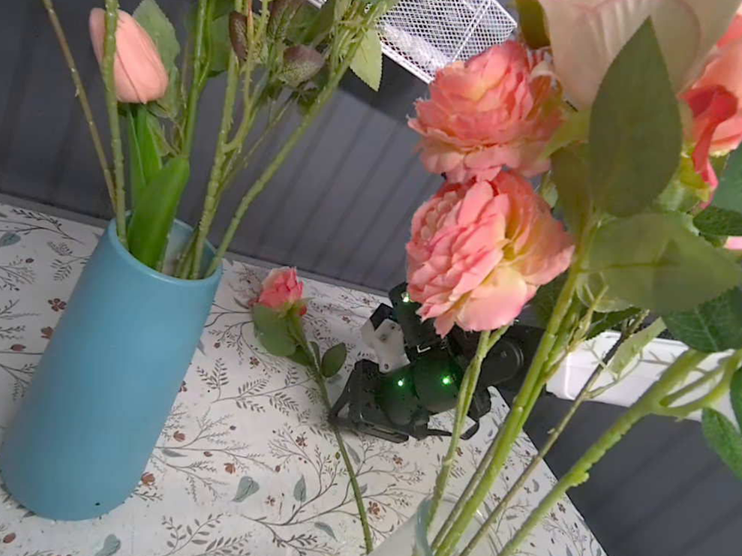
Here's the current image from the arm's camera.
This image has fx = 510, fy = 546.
Q1. In a list sorted by decreasing x-coordinate, would an object exactly at the image centre come before or after the blue vase?
A1. before

Q2. In a horizontally flipped copy of this photo, is the blue vase to the left or right of the pink rose seen at x=488, y=247?
A2. right

Q3. Would a gripper starting at the left edge of the image have more or less risk of hitting the pink rose seen at x=488, y=247 than one at the right edge?
A3. less

Q4. If you read the image row by row starting at the top edge, which of the blue vase or the pink rose seen at x=488, y=247 comes up first?
A4. the pink rose

Q5. Would a student be correct in claiming the camera is closer to the pink rose seen at x=488, y=247 than to the blue vase?
A5. yes

